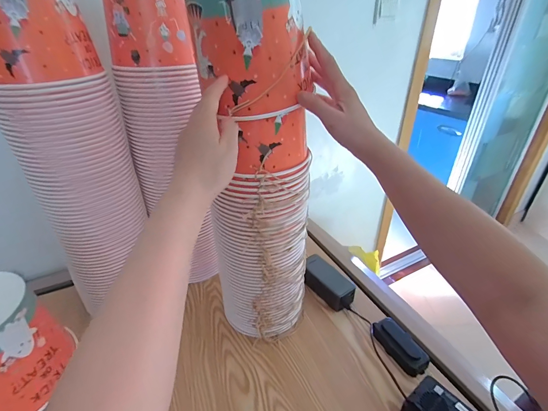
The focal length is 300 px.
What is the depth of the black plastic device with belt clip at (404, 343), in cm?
55.6
